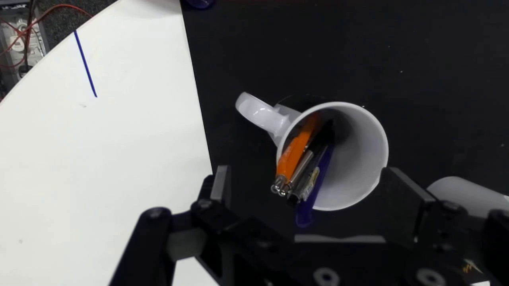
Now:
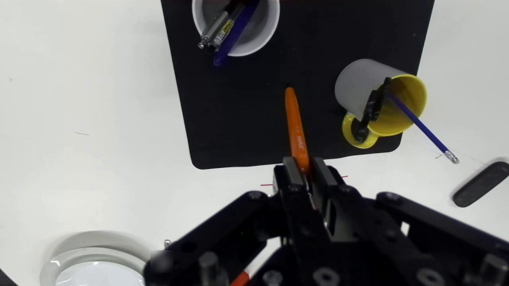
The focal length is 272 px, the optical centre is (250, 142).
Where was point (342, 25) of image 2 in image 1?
[418, 142]
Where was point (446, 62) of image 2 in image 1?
out of view
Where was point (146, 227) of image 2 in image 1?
out of view
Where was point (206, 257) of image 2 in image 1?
on the gripper
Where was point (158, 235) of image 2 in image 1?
out of view
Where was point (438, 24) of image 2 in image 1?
out of view
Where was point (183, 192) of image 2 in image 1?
out of view
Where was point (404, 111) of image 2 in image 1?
out of view
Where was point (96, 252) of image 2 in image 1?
out of view
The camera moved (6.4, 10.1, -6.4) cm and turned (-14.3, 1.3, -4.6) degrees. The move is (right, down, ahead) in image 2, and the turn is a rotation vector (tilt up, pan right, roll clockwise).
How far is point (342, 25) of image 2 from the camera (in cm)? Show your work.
In image 1: (418, 142)
Lens distortion: small
With the camera's turn undone = (418, 142) rotated by (14.3, -1.3, 4.6) degrees = (416, 87)
Shift in x = 416 - 342 = 74 px
Pixels from centre = 416 - 250 = 166 px
Depth = (focal length · move right - pixels from centre · move ahead) / shift = (272 · 6.4 - 166 · (-6.4)) / 74 = (1740.8 - (-1062.4)) / 74 = 2803.2 / 74 = 37.9 cm
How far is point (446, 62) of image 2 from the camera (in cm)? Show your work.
In image 1: out of view, so can't triangulate
Depth ≈ 42.1 cm
